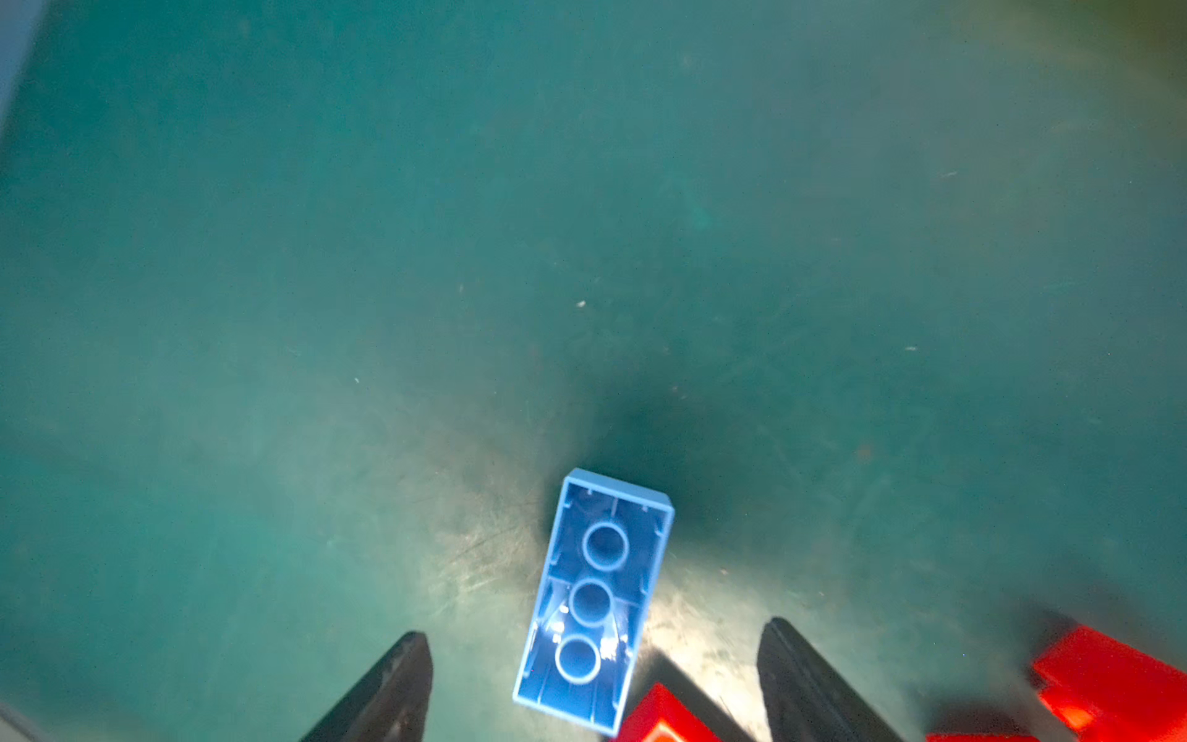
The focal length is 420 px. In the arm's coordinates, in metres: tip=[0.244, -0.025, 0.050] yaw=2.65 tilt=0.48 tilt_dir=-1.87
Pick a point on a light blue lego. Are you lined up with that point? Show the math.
Light blue lego: pixel (603, 546)
Going straight down, the gripper lands at: (593, 578)
Offset right in the picture: about 0.002 m
Offset up in the picture: about 0.008 m
Picture right, in the arm's axes = (cos(yaw), sin(yaw)) = (cos(2.65), sin(2.65)) = (-0.882, 0.472)
Picture up, in the arm's axes = (-sin(yaw), cos(yaw)) = (-0.472, -0.882)
Move = offset right * picture right + offset up * picture up = 0.002 * (-0.882, 0.472) + 0.008 * (-0.472, -0.882) = (-0.006, -0.006) m
Goal = tip + move = (0.244, -0.025) + (-0.006, -0.006) = (0.238, -0.031) m
Length of the move = sqrt((-0.006)^2 + (-0.006)^2) = 0.008 m
Lined up (within 0.02 m)? 0.008 < 0.02, so yes
